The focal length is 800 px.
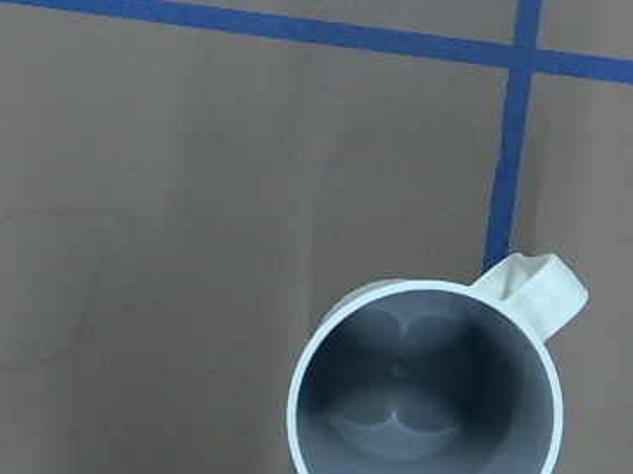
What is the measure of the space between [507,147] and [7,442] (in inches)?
9.79

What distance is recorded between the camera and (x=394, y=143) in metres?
0.34

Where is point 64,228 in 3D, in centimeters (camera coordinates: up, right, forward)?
(0.4, -10.9, 34.5)

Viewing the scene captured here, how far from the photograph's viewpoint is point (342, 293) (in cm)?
34.2

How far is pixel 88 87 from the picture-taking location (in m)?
0.34

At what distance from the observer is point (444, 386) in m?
0.34

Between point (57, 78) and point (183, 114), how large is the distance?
2.26 inches

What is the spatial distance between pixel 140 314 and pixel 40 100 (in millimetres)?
103

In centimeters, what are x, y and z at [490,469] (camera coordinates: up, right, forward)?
(-8.1, 6.0, 27.9)

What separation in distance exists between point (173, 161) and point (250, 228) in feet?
0.15

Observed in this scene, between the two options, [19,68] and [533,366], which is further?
[19,68]

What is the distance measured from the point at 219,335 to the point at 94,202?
7.9 cm

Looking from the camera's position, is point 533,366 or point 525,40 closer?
point 533,366

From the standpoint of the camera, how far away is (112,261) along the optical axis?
34.4 centimetres

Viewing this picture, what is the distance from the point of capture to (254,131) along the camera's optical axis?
13.52 inches

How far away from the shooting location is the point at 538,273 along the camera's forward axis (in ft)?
0.85

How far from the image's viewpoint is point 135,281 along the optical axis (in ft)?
1.13

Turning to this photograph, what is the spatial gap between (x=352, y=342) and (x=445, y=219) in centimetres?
6.6

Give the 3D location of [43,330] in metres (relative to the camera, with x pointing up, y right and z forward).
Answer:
(-0.040, -0.117, 0.345)

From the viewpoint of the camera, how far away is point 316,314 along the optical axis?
0.34 m

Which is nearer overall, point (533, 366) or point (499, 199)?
point (533, 366)
